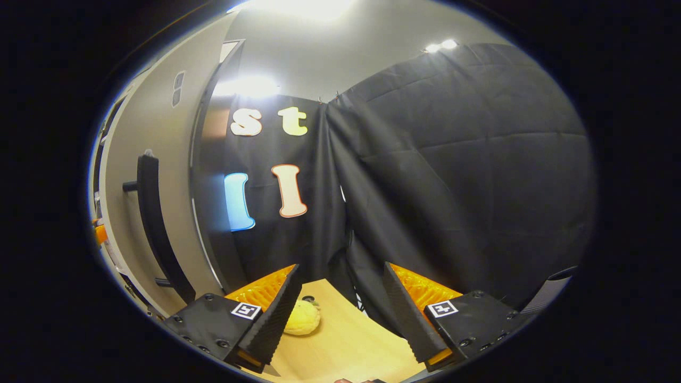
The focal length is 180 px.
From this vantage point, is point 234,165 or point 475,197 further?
point 234,165

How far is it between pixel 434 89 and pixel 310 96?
40.86 inches

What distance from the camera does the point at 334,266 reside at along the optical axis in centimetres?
90.7

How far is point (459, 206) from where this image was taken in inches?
19.70

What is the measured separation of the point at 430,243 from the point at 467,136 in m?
0.490

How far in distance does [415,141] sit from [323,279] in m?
0.885

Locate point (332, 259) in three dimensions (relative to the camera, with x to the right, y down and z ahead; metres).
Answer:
(-0.052, 0.414, 0.905)

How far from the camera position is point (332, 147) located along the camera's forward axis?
100.6cm

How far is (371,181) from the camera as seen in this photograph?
0.813 m

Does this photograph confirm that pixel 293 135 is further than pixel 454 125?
Yes

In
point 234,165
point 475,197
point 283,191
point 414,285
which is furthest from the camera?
point 283,191

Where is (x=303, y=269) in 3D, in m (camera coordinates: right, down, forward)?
(-0.209, 0.462, 0.828)

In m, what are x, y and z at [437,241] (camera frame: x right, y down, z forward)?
(0.372, 0.202, 0.562)

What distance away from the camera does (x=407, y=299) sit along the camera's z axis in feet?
0.264

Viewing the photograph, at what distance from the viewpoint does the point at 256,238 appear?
0.702 m

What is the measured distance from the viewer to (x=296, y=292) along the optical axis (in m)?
0.120

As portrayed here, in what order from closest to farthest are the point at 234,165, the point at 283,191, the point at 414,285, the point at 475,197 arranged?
the point at 414,285, the point at 475,197, the point at 234,165, the point at 283,191

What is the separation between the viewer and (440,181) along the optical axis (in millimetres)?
554

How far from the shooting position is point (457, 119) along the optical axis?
1.532ft

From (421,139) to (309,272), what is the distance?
933 millimetres

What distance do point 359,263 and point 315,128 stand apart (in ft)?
3.231

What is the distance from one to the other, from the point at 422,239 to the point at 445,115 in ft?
1.887

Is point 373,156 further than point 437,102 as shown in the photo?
Yes
